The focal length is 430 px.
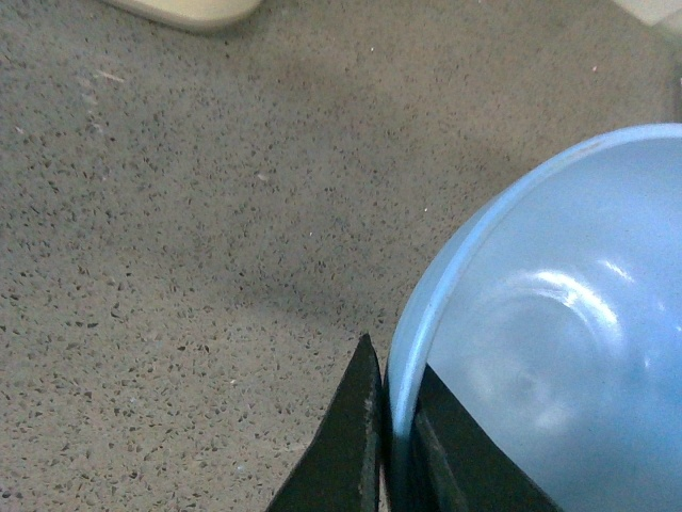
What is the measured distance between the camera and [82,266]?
0.649 feet

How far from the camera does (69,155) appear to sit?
0.208 m

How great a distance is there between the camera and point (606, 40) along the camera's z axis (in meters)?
0.445

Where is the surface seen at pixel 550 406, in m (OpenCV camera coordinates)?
(0.071, 0.049, 0.143)

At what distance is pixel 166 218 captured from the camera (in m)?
0.220

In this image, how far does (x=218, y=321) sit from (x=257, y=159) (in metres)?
0.098

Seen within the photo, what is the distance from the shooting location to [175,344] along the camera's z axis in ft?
0.673

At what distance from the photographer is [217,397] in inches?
8.11

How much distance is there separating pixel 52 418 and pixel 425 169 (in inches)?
10.06

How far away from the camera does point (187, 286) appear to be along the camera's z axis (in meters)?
0.215

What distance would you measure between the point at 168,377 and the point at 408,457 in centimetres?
15.6

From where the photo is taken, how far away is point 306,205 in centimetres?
25.5

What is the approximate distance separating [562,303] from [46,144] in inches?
9.41

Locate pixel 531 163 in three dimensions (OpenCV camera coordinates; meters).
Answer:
(0.156, -0.081, 0.347)

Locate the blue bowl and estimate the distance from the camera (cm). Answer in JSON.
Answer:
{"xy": [553, 331], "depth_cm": 14.5}

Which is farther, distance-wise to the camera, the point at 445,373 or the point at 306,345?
the point at 306,345

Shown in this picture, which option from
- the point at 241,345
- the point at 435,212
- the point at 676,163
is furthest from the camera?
the point at 435,212

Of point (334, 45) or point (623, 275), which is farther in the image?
point (334, 45)
